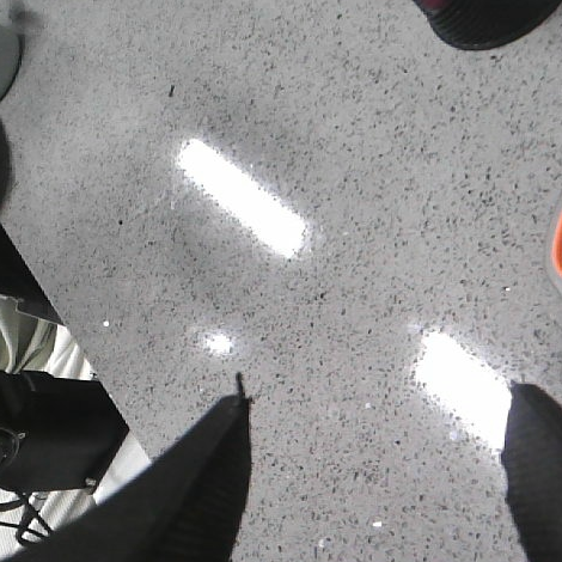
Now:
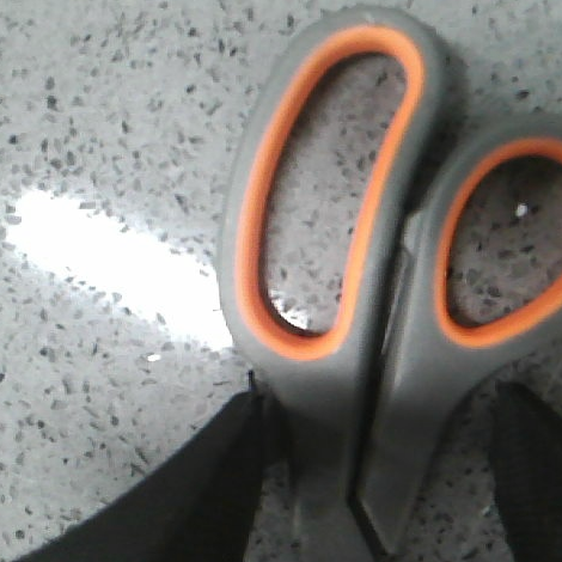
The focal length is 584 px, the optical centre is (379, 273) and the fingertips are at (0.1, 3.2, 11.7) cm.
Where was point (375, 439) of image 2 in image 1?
out of view
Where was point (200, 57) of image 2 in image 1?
[554, 155]
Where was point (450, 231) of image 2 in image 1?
out of view
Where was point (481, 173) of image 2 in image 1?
out of view
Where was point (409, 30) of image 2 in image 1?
out of view
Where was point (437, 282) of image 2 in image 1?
out of view
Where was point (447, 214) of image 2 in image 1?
out of view
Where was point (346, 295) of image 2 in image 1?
out of view
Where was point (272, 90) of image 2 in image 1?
out of view
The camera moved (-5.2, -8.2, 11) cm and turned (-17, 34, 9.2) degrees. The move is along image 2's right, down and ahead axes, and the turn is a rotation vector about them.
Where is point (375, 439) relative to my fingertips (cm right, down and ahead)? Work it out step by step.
Same point in image 1: out of view, so can't triangulate
Estimated depth ≈ 11.7 cm
Right of the camera = (x − centre x) × depth ÷ focal length = (375 − 379) × 11.7 ÷ 584 = -0.1 cm
Down from the camera = (y − centre y) × depth ÷ focal length = (439 − 273) × 11.7 ÷ 584 = 3.3 cm
Offset = (right, down, depth) − fingertips = (-0.1, 3.3, 11.7) − (0.1, 3.2, 11.7) = (-0.2, 0.1, 0.0) cm
Would the fingertips close on that exact spot? yes
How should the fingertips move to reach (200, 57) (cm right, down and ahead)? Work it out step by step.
Same point in image 1: (554, 155)
Lens distortion: small
With the camera's turn undone = (554, 155) rotated by (17, -34, -9.2) degrees = (154, -51)
Shift in y = -51 − 57 = -108 px
Pixels from centre = -51 − 273 = -324 px
Depth = (focal length × move down − pixels from centre × move ahead) ÷ shift = (584 × (-8.2) − (-324) × 11) ÷ (-108) = (-4788.8 − (-3564)) ÷ (-108) = -1224.8 ÷ (-108) = 11.3 cm
Right of the camera = (x − centre x) × depth ÷ focal length = (200 − 379) × 11.3 ÷ 584 = -3.5 cm
Down from the camera = (y − centre y) × depth ÷ focal length = (57 − 273) × 11.3 ÷ 584 = -4.2 cm
Offset = (right, down, depth) − fingertips = (-3.5, -4.2, 11.3) − (0.1, 3.2, 11.7) = (-3.6, -7.4, -0.4) cm
Would the fingertips close on that exact spot? no
